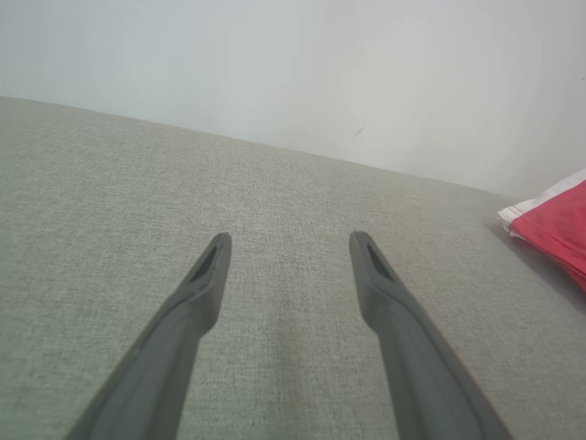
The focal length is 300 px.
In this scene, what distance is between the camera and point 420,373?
0.200 ft

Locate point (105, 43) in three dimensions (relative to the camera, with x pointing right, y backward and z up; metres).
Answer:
(-0.274, -0.424, 0.259)

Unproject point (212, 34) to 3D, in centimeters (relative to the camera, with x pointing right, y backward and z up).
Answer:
(-11.9, -43.9, 27.5)

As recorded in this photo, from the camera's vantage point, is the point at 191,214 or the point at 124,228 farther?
the point at 191,214

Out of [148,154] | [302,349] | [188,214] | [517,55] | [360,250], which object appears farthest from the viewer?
[517,55]

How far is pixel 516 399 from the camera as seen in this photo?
0.153 m

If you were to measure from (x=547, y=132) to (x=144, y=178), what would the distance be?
2.445ft

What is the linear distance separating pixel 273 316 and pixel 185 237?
0.075 meters

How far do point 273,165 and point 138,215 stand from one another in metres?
0.153

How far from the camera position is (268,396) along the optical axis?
0.407ft

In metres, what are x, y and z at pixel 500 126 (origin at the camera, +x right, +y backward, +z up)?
(0.403, -0.574, 0.181)

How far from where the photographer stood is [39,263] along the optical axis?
14.3cm

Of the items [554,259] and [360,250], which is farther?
[554,259]

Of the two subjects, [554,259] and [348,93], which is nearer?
[554,259]

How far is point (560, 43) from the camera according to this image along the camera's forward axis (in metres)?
0.499

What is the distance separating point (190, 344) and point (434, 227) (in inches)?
10.36

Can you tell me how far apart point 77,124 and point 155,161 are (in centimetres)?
10.5

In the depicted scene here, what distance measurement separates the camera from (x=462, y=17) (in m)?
0.464

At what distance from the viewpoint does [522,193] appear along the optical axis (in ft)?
2.194

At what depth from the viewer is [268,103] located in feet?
1.653

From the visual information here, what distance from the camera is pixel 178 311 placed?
7.2cm

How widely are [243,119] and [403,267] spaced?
0.400 metres

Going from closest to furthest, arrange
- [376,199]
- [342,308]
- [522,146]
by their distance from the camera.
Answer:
[342,308] → [376,199] → [522,146]
